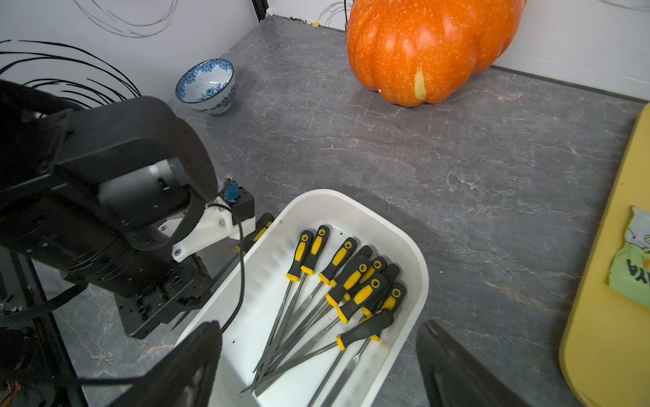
Give the two-axis move, ignoring depth, that centers the gripper on the pumpkin at (418, 44).
A: right 4.7 in and up 4.9 in
B: left 4.7 in and down 4.9 in
C: right 4.7 in and down 4.9 in
D: left 4.7 in and up 4.9 in
-> A: right 4.7 in and up 4.9 in
For this frame, decide whether the end effector is aligned with the white storage box at (321, 207) to within 0.8 in.
A: No
B: Yes
-> A: No
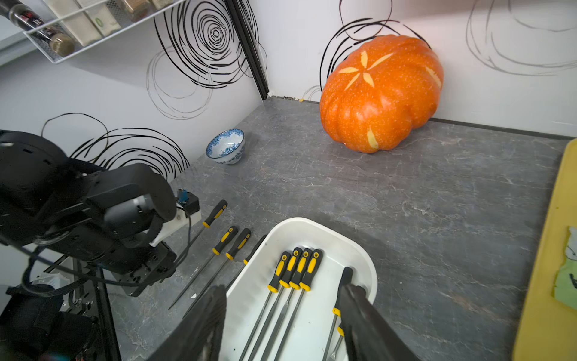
Give the two-axis move, ignoring depth, that centers the gripper on the pumpkin at (381, 92).
A: left 6.6 in and down 2.3 in
B: right 6.6 in and up 2.3 in
C: left 6.6 in and up 2.3 in
D: right 6.6 in and down 2.3 in
-> B: right 6.6 in and up 2.3 in
